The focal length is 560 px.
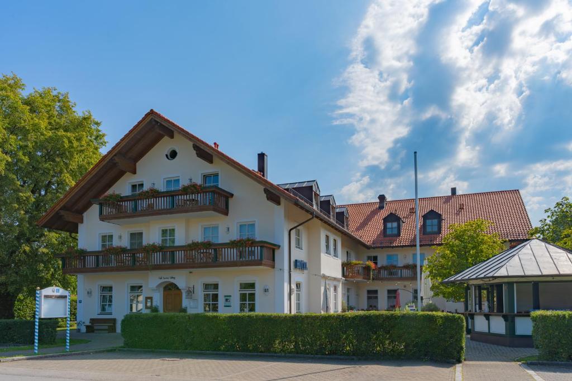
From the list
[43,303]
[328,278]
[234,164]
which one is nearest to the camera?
[43,303]

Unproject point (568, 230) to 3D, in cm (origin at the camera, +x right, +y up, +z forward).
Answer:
(1473, -207, 2934)

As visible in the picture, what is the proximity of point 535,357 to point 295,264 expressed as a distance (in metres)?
13.0

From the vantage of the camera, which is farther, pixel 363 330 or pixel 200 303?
pixel 200 303

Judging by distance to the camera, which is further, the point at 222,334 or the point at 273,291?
the point at 273,291

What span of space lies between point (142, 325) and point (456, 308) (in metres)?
22.3

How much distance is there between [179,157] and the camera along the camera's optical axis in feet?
94.9

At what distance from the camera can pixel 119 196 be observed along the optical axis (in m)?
28.2

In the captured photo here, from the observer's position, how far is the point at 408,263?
3819cm

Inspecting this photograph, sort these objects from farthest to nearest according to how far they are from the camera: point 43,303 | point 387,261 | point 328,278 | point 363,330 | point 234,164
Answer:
1. point 387,261
2. point 328,278
3. point 234,164
4. point 43,303
5. point 363,330

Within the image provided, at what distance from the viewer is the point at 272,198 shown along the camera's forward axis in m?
26.3

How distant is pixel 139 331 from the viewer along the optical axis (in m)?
20.6

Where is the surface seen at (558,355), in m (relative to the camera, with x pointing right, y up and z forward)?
(7.46, -4.53, 15.44)

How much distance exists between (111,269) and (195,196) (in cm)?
588

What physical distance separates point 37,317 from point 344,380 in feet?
42.4

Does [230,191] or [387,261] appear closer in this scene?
[230,191]

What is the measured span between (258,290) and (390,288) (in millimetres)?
14705

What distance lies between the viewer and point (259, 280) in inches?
1045

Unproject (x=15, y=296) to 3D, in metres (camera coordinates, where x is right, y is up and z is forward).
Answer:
(-15.08, -5.93, 31.47)

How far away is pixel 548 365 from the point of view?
1530 centimetres

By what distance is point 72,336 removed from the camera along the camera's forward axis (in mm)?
27172

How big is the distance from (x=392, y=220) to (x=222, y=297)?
1731cm

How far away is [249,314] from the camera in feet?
62.5
